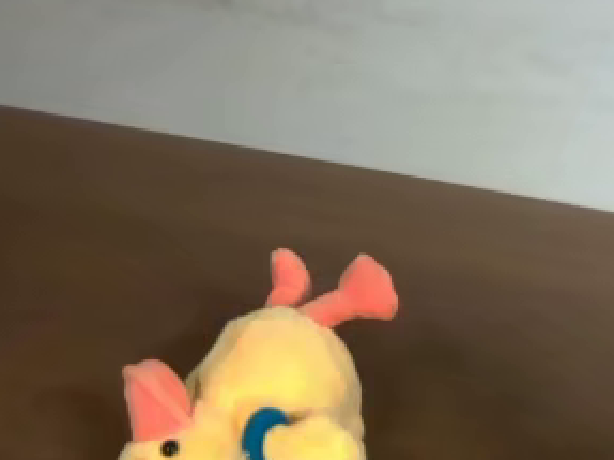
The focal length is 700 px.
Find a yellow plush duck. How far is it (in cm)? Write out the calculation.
Location: (251, 428)
Opposite edges: (124, 389), (360, 418)
Apparent size = √((360 − 124)² + (418 − 389)²) = 238 px
Actual size ≈ 9.6 cm
Distance = focal length × actual size / apparent size = 700 × 9.6 / 238 = 28.2 cm
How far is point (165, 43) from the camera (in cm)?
59.0
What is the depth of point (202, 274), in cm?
43.7
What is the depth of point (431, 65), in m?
0.576
